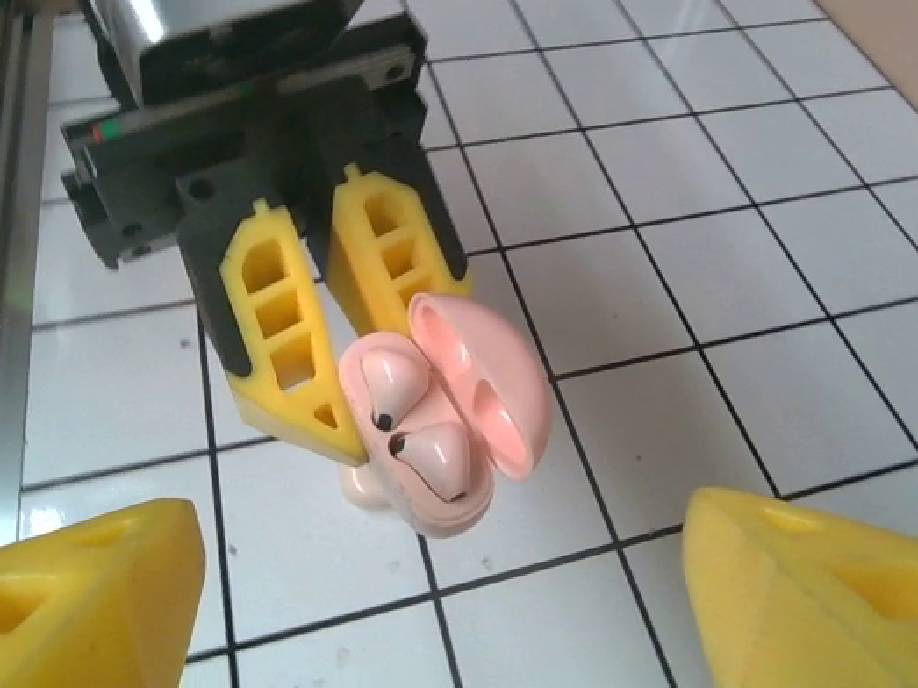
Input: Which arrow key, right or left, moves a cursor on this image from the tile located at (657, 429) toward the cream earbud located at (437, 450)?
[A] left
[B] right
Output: A
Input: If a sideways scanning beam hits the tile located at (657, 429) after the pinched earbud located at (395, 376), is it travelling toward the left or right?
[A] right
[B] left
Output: A
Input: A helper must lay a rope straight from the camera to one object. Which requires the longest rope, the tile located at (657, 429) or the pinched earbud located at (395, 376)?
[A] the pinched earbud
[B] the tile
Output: B
